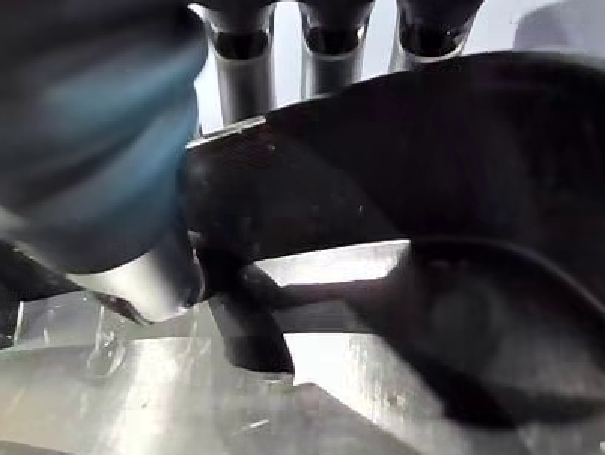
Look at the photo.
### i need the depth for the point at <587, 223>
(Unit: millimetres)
111

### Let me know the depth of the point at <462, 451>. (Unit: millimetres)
111

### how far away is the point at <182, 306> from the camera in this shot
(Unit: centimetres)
11.4

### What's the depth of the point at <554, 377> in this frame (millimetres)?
117

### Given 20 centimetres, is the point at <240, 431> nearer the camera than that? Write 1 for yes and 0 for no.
1

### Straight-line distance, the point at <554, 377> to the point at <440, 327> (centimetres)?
2.8

